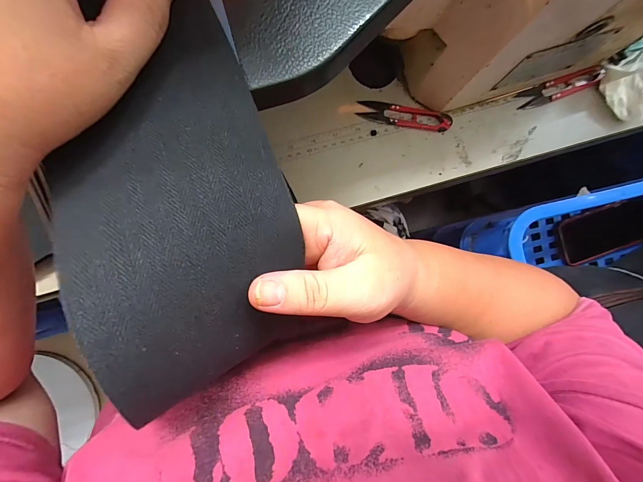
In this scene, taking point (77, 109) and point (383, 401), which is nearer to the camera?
point (77, 109)

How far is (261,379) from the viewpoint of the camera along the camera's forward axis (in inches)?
8.14

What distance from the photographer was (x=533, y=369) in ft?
0.705

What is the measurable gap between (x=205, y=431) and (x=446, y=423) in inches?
5.25

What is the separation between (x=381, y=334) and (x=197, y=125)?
0.555 feet

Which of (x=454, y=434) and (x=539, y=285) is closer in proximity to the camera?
(x=454, y=434)

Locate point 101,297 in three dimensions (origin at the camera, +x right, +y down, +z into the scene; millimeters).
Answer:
(-82, 21, 124)

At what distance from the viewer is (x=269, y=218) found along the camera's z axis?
15.1 centimetres

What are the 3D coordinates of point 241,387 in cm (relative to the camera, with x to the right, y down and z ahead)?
(-5.0, 9.2, 20.3)

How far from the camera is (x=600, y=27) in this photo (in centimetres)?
26.0

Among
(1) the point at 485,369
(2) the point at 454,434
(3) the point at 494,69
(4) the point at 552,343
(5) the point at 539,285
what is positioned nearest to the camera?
(2) the point at 454,434

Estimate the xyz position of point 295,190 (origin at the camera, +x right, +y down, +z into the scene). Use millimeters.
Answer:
(-27, -54, 350)

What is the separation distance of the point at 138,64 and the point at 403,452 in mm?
230

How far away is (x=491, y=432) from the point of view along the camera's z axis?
0.175 meters

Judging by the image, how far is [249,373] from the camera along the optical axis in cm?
20.6

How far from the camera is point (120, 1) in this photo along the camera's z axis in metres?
0.140

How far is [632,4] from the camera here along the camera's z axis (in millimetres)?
237

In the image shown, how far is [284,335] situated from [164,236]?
0.113 metres

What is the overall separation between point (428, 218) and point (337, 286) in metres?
1.245

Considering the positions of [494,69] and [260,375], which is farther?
[494,69]

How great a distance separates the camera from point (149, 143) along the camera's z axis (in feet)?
0.487

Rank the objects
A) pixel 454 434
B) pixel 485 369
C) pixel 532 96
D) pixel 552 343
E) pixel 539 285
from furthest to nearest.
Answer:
pixel 532 96 → pixel 539 285 → pixel 552 343 → pixel 485 369 → pixel 454 434

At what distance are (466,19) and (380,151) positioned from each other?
0.455ft
